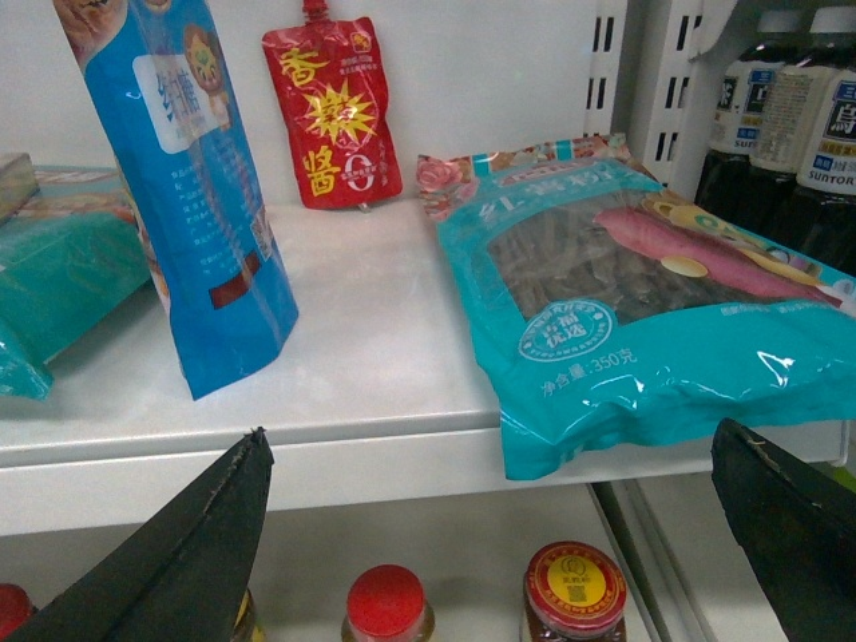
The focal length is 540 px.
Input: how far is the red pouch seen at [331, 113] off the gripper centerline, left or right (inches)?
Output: Probably 4.0 in to the left.
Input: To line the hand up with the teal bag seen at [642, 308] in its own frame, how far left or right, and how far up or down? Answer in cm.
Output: The sideways and vertical offset from the gripper's axis to the teal bag seen at [642, 308] is 8.2 cm to the right and 4.2 cm down.
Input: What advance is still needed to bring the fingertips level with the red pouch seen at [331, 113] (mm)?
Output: Approx. 423 mm.
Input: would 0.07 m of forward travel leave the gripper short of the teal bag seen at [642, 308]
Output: yes
